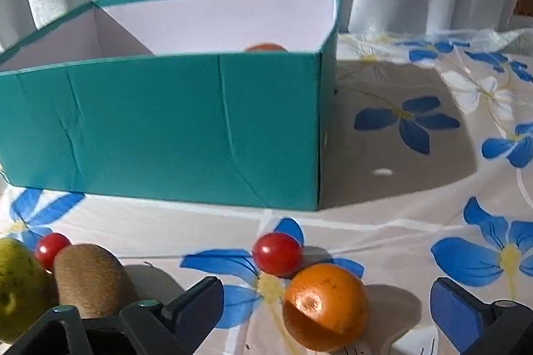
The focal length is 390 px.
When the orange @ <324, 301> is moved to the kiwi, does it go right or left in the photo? left
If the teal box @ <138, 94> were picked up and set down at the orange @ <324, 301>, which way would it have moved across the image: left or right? right
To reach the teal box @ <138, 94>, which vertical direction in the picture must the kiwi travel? up
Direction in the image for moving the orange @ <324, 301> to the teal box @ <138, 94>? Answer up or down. up
